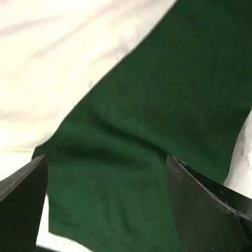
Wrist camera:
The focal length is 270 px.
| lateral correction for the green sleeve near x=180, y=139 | right |
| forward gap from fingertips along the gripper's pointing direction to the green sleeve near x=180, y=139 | 7.3 centimetres |
